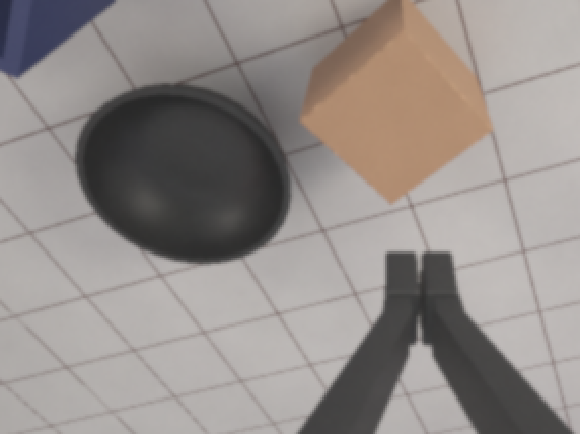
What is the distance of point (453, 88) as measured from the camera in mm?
178

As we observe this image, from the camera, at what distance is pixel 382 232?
0.897 ft

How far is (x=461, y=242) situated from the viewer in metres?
0.271

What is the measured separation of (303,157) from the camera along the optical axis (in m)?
0.255

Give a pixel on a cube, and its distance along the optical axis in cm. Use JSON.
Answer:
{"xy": [394, 100], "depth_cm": 18.3}

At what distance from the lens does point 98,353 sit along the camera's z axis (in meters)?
0.351

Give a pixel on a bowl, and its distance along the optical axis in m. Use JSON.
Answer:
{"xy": [183, 173], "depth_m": 0.263}

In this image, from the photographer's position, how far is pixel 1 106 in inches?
10.26

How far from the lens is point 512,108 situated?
22.6 centimetres

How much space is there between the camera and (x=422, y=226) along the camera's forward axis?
268 millimetres
